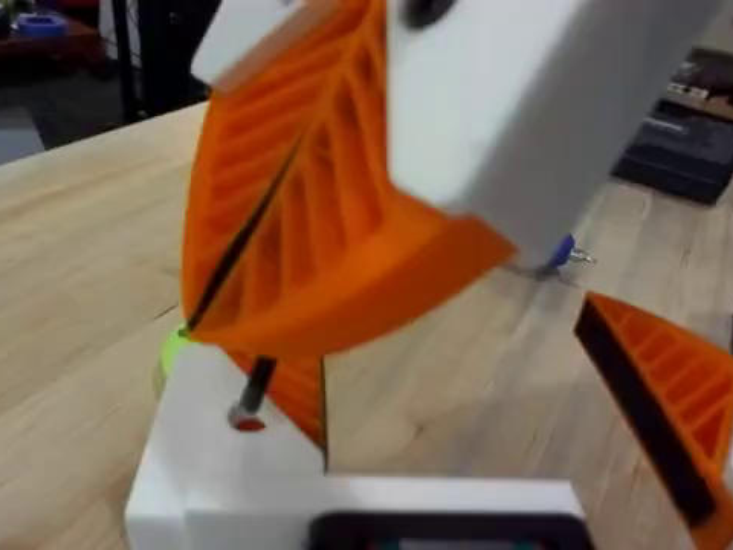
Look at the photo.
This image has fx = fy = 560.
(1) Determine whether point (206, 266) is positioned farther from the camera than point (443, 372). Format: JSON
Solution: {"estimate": false}
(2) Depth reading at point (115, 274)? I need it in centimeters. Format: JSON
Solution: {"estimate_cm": 44.1}
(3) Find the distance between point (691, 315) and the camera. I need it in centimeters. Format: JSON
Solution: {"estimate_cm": 51.1}
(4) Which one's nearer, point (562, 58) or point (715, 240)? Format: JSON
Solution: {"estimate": "point (562, 58)"}
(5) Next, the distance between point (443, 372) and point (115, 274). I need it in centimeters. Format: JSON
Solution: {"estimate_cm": 27.3}
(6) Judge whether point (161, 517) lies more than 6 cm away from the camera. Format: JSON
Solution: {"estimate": true}
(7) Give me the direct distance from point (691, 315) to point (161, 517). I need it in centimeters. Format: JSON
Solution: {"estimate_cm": 53.5}
